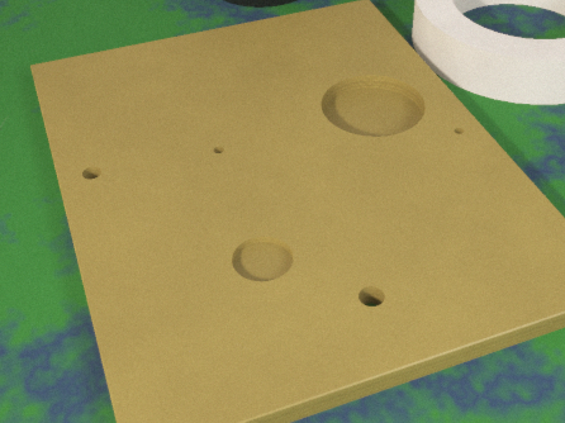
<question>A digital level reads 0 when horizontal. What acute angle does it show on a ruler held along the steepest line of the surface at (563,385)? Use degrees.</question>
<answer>0</answer>
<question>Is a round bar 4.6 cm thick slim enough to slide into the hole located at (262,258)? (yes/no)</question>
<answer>No</answer>
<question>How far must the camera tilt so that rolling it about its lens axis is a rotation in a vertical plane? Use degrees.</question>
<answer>43</answer>
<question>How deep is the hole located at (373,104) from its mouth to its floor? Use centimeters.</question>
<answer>0.7</answer>
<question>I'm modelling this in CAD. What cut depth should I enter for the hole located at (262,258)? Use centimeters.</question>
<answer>0.3</answer>
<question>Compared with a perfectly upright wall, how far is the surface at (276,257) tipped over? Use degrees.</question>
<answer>90</answer>
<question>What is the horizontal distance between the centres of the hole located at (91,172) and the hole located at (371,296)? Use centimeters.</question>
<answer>12.6</answer>
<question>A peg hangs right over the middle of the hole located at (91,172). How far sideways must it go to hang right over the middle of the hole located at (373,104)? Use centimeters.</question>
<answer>12.4</answer>
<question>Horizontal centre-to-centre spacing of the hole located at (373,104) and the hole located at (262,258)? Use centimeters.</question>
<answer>10.3</answer>
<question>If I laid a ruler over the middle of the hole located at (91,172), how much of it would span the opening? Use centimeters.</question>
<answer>0.8</answer>
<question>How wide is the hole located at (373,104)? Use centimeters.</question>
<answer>4.6</answer>
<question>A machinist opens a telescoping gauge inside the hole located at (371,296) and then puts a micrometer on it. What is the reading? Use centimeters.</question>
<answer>0.9</answer>
